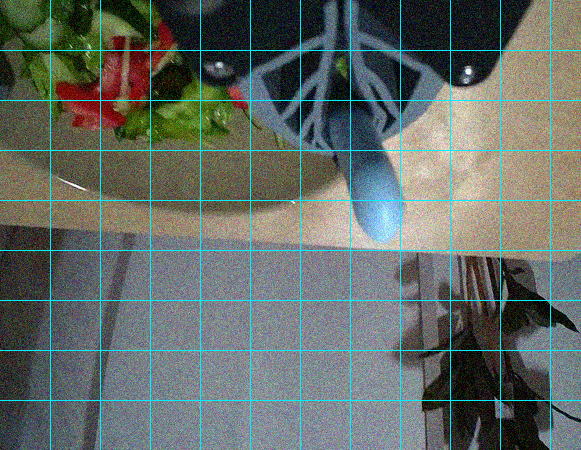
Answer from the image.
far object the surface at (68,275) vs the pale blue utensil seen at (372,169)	the surface at (68,275)
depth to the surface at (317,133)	4.2 in
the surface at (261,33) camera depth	2.7 in
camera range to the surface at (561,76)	8.6 in
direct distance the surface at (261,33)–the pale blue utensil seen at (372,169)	1.5 in
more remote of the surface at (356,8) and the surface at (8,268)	the surface at (8,268)
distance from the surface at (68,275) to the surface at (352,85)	75.8 in
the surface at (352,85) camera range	3.7 in
